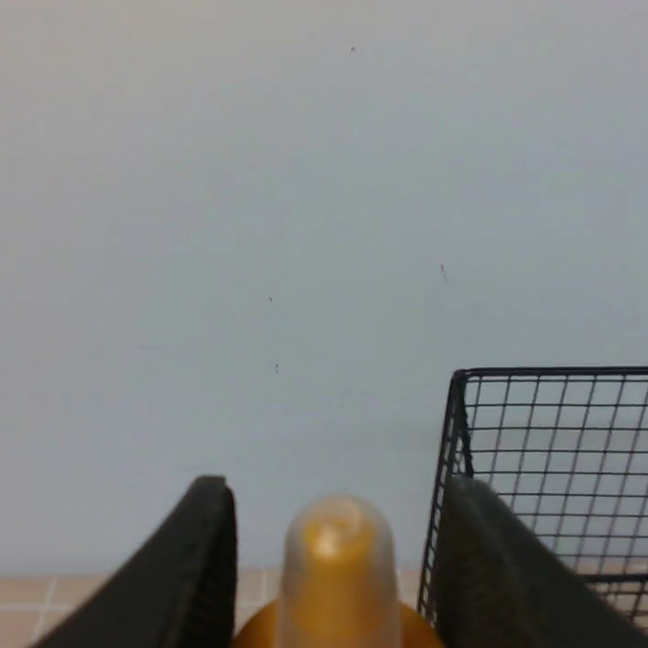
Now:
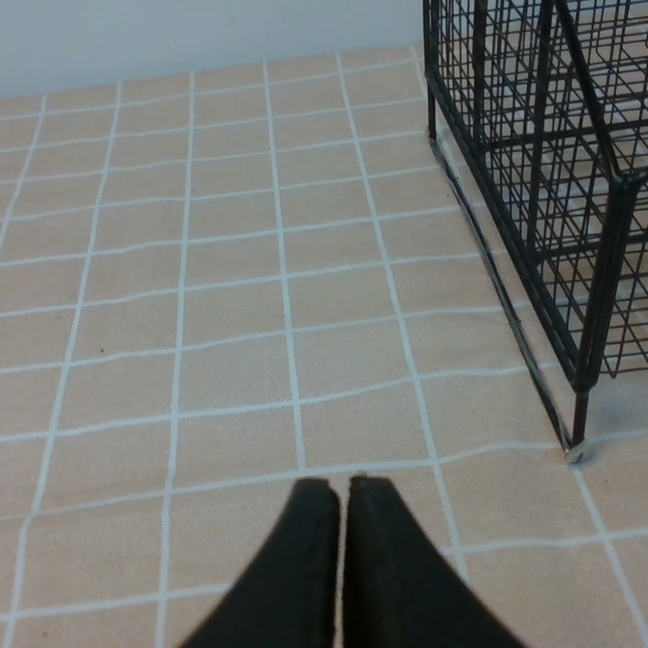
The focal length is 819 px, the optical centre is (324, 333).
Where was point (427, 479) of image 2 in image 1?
out of view
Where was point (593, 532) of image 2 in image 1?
out of view
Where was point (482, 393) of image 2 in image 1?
out of view
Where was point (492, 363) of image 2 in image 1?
out of view
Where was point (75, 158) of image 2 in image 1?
out of view
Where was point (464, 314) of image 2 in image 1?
out of view
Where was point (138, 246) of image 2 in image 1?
out of view
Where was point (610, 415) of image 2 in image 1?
out of view
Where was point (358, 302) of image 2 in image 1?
out of view
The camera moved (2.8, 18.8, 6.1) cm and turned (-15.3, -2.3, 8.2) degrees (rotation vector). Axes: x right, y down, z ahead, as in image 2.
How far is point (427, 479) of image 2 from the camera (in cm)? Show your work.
In image 1: out of view, so can't triangulate
Estimated depth ≈ 29.9 cm
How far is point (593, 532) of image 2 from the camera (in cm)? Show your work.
In image 1: out of view, so can't triangulate
Estimated depth ≈ 27.8 cm
